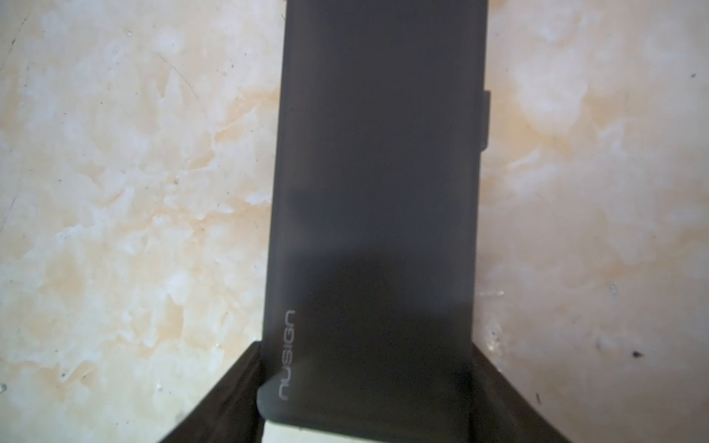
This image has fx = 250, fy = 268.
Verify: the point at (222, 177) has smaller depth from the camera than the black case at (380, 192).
nope
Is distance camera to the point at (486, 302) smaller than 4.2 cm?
nope
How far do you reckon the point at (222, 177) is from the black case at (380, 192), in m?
roughly 0.086 m
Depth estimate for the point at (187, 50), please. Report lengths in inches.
The depth is 5.2 in.
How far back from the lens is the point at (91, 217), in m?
It's roughly 0.138 m from the lens.
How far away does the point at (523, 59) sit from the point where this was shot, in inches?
Looks like 3.9 in.
